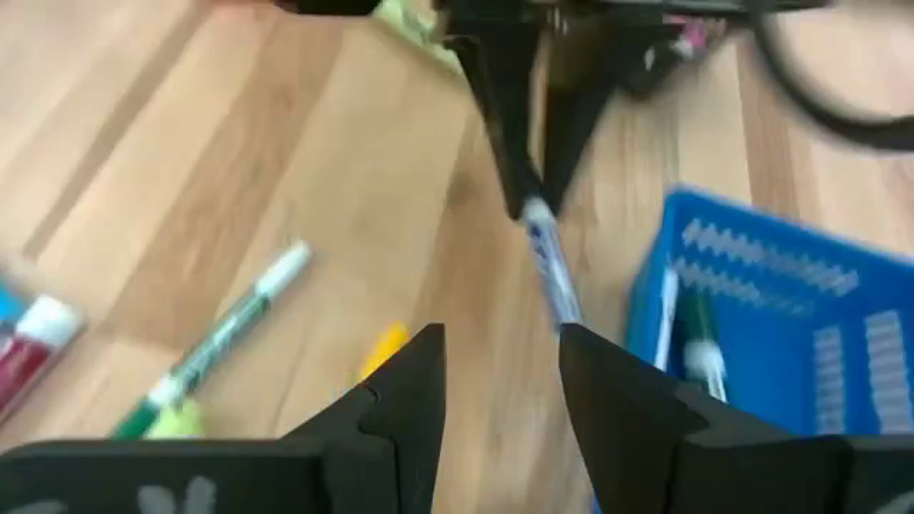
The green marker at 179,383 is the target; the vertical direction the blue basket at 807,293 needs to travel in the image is down.
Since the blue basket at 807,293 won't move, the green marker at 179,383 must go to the right in the image to meet it.
